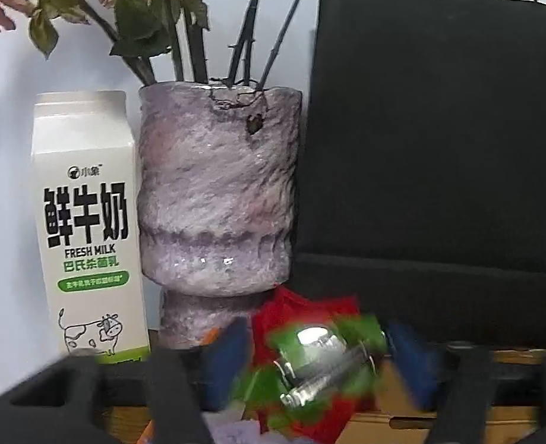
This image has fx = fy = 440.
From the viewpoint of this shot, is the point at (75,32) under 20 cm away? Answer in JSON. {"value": false}
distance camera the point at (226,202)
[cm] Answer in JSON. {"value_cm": 29.2}
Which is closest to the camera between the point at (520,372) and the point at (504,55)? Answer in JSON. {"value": "point at (520,372)"}
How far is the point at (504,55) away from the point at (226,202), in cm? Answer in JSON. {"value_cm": 21.4}
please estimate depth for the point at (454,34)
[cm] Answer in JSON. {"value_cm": 26.1}
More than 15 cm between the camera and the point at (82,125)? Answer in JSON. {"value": true}
